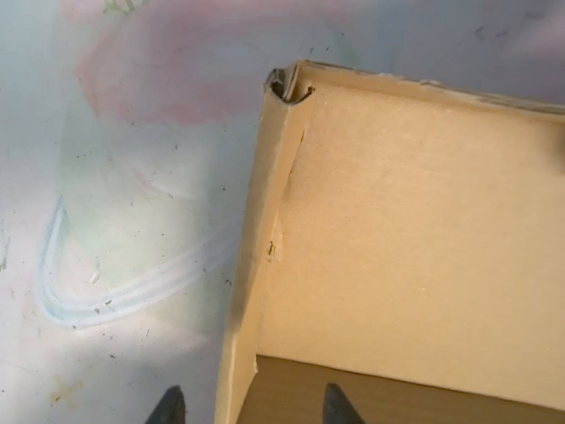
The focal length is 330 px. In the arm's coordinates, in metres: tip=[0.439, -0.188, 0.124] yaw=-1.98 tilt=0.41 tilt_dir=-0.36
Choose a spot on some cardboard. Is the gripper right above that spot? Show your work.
Cardboard: pixel (446, 259)
Going straight down, the gripper lands at: (250, 287)
Offset right in the image ~ 0.105 m
Offset up in the image ~ 0.022 m
Image right, in the arm's axes = (cos(yaw), sin(yaw)) = (cos(-1.98), sin(-1.98)) = (-0.398, -0.917)
Image up, in the arm's axes = (-sin(yaw), cos(yaw)) = (0.917, -0.398)
Move = offset right * image right + offset up * image up = 0.105 * (-0.398, -0.917) + 0.022 * (0.917, -0.398) = (-0.022, -0.105) m
Target = tip + move = (0.439, -0.188) + (-0.022, -0.105) = (0.417, -0.293) m
Length of the move = sqrt((-0.022)**2 + (-0.105)**2) = 0.107 m
Lined up (within 0.02 m)? 0.107 >= 0.02, so no
